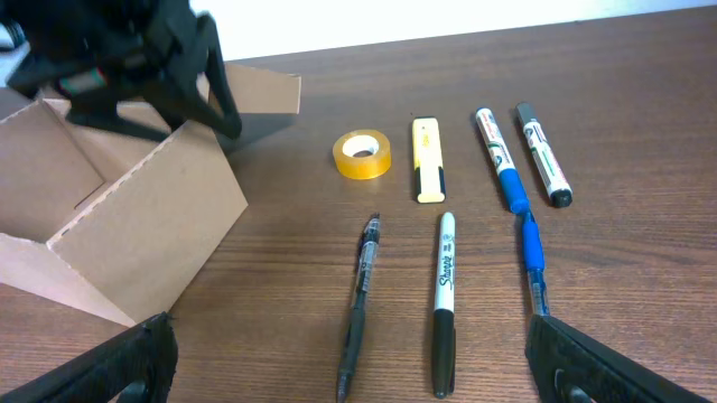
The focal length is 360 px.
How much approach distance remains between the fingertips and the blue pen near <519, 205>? 18.2 centimetres
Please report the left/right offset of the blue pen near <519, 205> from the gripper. 12.5 centimetres right
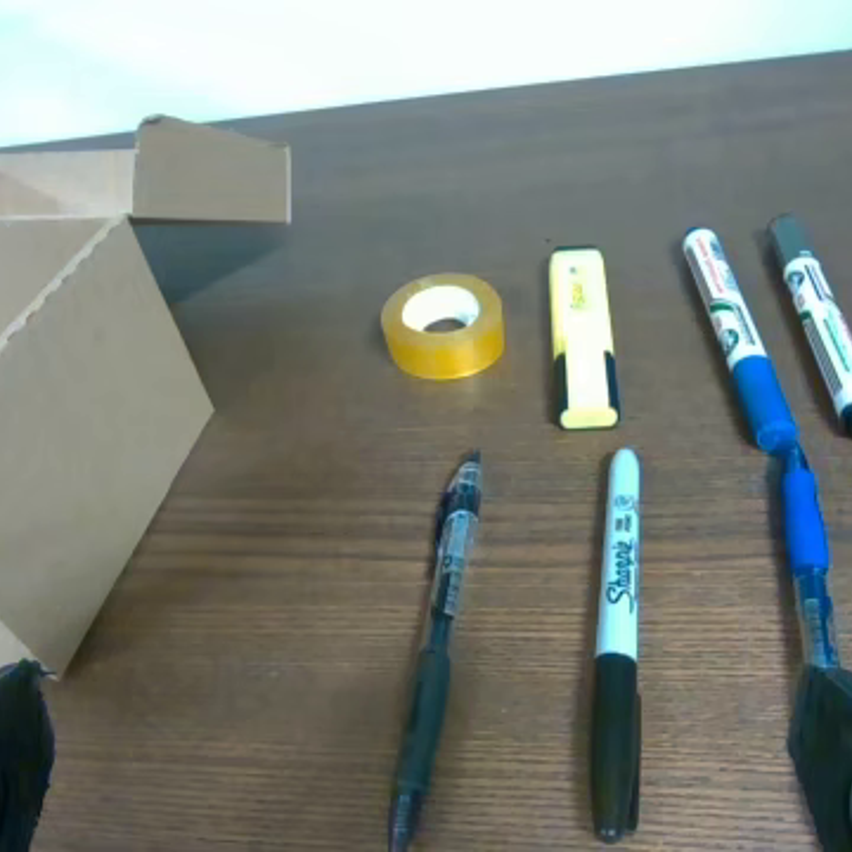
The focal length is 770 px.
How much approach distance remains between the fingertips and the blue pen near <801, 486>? 15.7 centimetres
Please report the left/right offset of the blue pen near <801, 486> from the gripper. 12.5 centimetres right
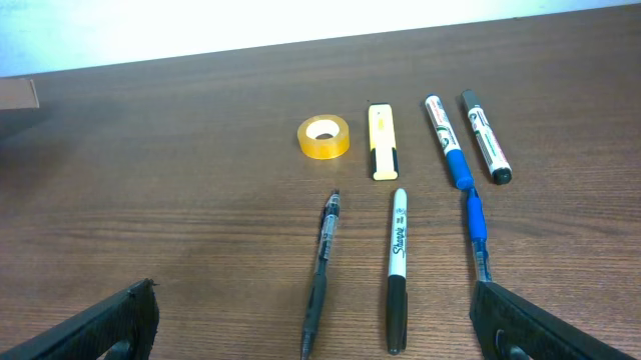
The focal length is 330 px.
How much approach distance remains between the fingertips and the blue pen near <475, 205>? 15.6 centimetres
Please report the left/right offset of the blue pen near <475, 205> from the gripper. 12.5 centimetres right
